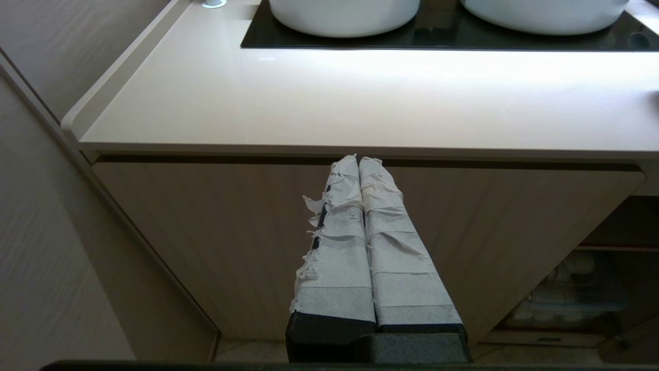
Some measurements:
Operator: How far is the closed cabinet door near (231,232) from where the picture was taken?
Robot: about 63.0cm
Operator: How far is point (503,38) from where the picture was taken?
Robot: about 65.9cm
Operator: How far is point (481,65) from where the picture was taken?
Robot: about 59.3cm
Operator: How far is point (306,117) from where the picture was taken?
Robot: about 50.0cm
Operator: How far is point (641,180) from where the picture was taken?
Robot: about 47.1cm
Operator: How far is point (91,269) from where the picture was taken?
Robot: about 61.9cm
